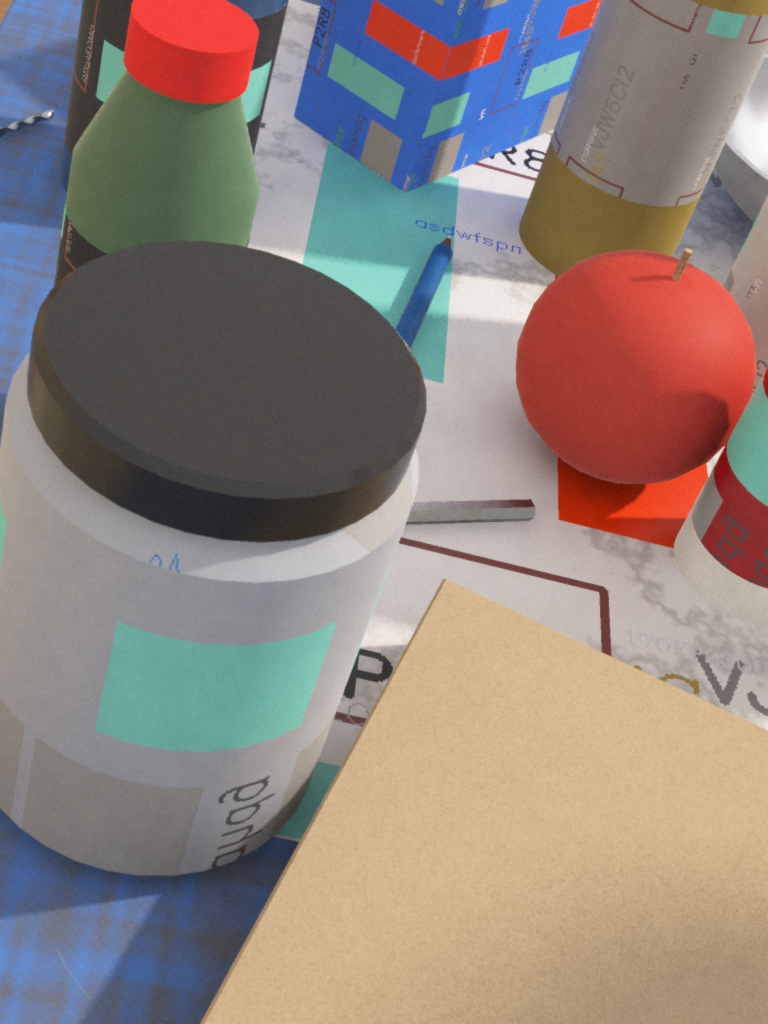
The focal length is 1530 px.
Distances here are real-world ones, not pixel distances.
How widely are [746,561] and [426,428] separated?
0.360 feet

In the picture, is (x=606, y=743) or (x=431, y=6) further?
(x=431, y=6)

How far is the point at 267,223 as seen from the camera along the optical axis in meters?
0.555

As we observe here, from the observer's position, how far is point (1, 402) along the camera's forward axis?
45.2 cm

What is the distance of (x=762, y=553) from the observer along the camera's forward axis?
1.466 feet

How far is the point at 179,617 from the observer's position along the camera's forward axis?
284mm

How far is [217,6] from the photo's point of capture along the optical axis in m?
0.366

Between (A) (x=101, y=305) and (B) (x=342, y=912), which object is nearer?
(A) (x=101, y=305)

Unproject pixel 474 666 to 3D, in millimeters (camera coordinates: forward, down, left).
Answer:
(384, 39, -23)

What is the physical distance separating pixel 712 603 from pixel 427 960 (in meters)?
0.184

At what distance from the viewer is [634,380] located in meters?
0.449

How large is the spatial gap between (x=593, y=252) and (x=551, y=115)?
113 mm

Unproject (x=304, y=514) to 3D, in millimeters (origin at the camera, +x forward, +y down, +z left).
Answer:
(276, 0, 14)

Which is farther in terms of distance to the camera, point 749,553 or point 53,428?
point 749,553

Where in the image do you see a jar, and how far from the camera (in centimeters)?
(191, 546), 27.7 centimeters

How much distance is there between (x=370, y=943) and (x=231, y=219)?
175 mm

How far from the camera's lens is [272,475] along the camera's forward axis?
0.891 feet

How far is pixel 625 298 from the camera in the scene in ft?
1.492
